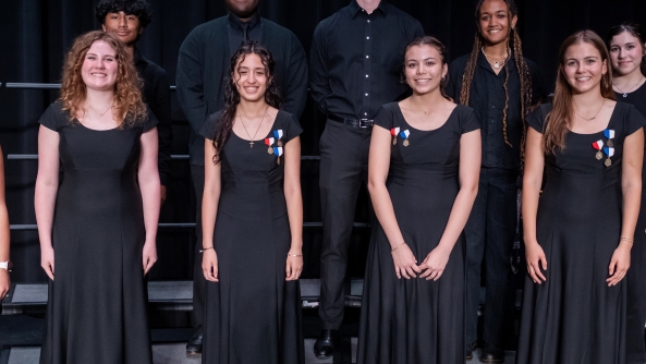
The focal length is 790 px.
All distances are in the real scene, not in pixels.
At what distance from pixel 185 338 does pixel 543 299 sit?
1.66 meters

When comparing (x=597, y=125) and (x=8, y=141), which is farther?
(x=8, y=141)

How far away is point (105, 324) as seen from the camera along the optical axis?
279 centimetres

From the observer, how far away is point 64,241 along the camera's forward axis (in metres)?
2.74

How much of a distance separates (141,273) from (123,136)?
19.9 inches

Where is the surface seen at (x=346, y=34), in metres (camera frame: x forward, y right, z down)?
(3.29, 0.10, -0.62)

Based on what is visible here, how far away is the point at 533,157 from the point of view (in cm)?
287

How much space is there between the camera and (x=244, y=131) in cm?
284

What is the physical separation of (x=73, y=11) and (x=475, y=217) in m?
2.42

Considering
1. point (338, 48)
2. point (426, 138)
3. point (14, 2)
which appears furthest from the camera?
point (14, 2)

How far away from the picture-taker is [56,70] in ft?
13.9

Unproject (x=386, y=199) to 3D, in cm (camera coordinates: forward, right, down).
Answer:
(280, 22, 6)

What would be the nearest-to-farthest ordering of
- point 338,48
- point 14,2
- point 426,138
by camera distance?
point 426,138 → point 338,48 → point 14,2

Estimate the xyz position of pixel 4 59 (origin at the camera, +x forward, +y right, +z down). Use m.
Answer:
(4.16, -1.71, -0.66)

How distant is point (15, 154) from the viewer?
4170 mm

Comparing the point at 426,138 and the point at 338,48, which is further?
the point at 338,48

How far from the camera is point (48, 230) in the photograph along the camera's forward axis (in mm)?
2746

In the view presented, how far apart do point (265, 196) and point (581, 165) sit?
3.69ft

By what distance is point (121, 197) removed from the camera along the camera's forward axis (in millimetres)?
2755

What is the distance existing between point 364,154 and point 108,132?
3.42 ft

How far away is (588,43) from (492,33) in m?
0.44

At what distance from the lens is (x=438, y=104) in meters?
2.86
